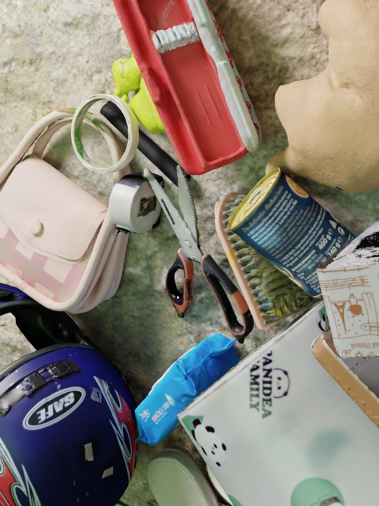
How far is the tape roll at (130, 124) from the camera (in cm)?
71.0
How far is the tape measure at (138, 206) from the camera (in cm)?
72.9
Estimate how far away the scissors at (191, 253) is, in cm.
71.3
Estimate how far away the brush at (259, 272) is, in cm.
68.3
